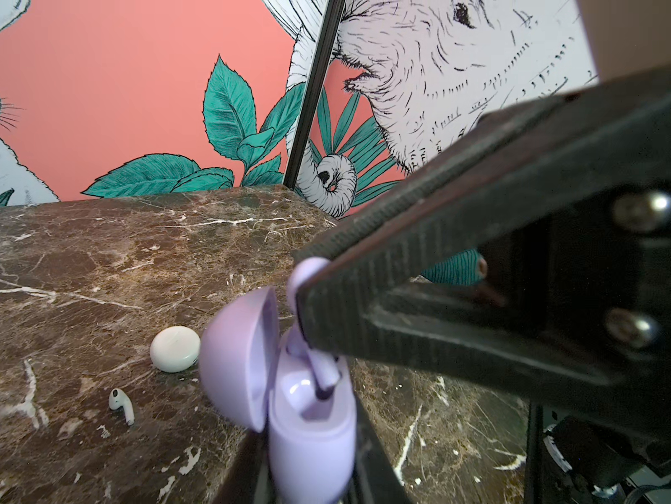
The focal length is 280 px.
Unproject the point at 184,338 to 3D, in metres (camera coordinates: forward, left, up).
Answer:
(0.298, 0.167, -0.088)

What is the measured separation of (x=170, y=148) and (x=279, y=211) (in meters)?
0.269

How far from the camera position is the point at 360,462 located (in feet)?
0.232

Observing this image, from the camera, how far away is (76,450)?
20.8 cm

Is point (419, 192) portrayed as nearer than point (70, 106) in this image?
Yes

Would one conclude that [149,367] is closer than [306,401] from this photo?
No

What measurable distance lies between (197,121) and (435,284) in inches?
26.39

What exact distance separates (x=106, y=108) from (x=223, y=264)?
335mm

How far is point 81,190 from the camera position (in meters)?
0.476

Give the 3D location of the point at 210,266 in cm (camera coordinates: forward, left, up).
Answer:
(43.5, 20.1, -2.1)

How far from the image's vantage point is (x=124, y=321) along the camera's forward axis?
30.8 cm

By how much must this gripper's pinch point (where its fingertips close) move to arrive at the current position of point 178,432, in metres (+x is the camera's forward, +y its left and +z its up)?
(0.151, 0.132, -0.103)

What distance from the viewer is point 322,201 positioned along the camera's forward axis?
886mm

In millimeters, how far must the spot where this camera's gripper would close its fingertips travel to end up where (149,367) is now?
267

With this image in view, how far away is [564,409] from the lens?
6.7 centimetres

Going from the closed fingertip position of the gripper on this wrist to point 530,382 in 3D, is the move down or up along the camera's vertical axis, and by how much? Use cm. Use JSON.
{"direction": "up", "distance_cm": 2.2}

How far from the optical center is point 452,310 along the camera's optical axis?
7.8cm

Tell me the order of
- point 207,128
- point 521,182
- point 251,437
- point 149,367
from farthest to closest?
1. point 207,128
2. point 149,367
3. point 251,437
4. point 521,182

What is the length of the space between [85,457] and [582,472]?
0.501 m

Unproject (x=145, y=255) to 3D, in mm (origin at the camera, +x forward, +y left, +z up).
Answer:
(401, 289, -5)

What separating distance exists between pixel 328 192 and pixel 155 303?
60.9 cm

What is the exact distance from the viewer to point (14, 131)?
0.372 meters

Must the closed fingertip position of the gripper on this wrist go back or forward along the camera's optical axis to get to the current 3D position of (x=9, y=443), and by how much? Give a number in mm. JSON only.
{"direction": "forward", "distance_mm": 100}

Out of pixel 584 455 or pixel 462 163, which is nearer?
pixel 462 163

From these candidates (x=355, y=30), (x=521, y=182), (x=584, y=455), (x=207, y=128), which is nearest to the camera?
(x=521, y=182)

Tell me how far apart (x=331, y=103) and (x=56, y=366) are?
0.784 m

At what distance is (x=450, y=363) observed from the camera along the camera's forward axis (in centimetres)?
6.7
